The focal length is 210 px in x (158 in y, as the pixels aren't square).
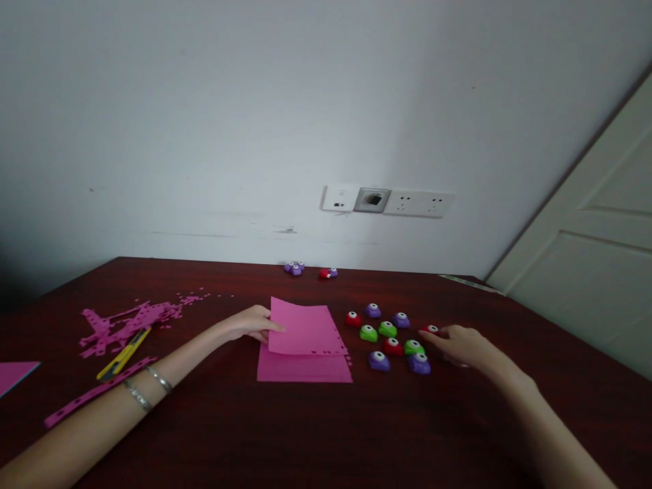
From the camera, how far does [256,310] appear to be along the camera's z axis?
0.390 m

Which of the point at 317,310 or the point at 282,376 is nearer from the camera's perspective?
the point at 282,376

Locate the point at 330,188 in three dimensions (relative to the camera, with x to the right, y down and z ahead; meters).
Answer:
(0.006, -0.198, 0.573)

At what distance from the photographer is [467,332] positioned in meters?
0.403

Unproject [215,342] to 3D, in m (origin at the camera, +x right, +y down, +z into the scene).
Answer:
(-0.171, 0.198, 0.297)

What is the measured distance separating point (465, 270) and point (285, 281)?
1.943 feet

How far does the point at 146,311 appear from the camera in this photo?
1.282 feet

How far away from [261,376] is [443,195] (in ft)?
2.236

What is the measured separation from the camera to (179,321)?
40.0 centimetres

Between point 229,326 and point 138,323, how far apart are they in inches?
9.16

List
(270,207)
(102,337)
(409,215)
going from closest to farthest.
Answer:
(102,337)
(270,207)
(409,215)

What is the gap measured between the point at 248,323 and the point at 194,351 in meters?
0.091

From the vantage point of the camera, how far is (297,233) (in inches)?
25.05

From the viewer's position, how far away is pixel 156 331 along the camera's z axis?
1.182ft

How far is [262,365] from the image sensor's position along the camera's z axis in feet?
1.114

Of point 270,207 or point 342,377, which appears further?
point 270,207

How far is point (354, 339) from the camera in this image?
0.440 m

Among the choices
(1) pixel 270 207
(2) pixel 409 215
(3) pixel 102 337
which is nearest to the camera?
(3) pixel 102 337

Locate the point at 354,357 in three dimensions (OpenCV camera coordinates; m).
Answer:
(0.045, 0.266, 0.399)

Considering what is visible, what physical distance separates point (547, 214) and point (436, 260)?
0.298 metres

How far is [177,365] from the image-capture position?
0.251 meters

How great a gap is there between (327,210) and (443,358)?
0.478 m
